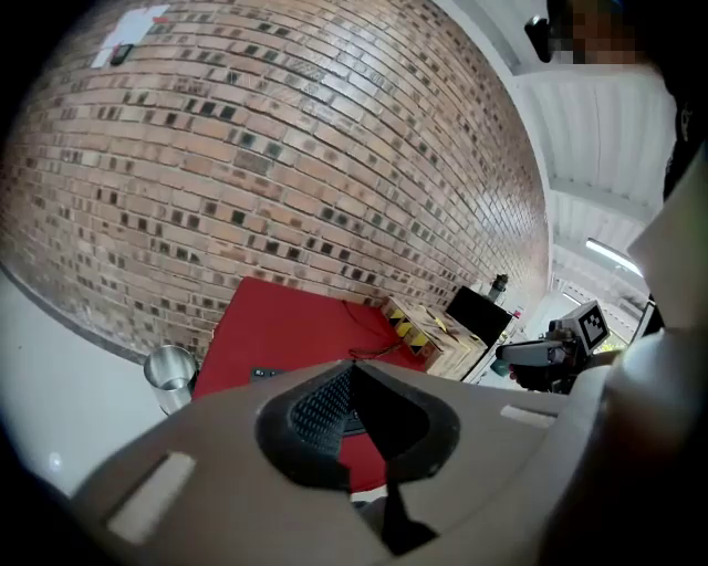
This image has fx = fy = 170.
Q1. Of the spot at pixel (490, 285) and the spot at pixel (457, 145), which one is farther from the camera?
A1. The spot at pixel (490, 285) is the farther one.

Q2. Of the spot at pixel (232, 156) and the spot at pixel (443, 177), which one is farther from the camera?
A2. The spot at pixel (443, 177) is the farther one.

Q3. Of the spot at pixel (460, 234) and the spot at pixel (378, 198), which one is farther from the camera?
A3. The spot at pixel (460, 234) is the farther one.

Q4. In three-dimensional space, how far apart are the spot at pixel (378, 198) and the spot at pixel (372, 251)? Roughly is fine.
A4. About 216 millimeters.

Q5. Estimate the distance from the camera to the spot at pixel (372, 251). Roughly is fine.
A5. Roughly 696 millimeters.

